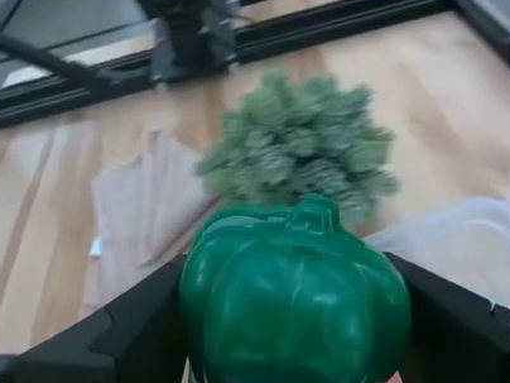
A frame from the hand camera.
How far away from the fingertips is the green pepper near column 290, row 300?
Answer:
1.6 inches.
